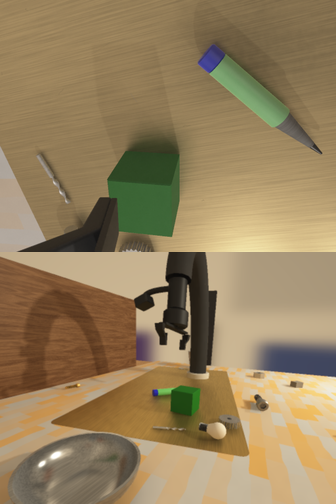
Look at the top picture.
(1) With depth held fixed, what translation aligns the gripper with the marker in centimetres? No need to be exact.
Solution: right by 3, up by 2
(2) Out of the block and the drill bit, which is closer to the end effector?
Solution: block
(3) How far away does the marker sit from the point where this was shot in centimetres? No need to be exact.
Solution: 21
